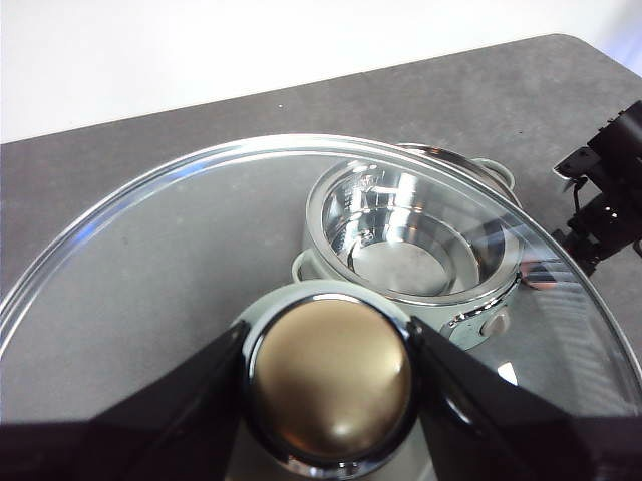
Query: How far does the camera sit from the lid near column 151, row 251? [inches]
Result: Estimated at 21.9 in.
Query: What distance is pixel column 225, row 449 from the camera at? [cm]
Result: 10.4 cm, roughly.
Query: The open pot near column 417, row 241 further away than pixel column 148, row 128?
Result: no
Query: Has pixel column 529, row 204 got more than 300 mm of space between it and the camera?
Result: yes
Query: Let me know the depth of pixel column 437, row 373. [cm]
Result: It's about 9.9 cm away.
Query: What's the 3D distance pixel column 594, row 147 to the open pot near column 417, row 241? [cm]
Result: Just about 19.3 cm.
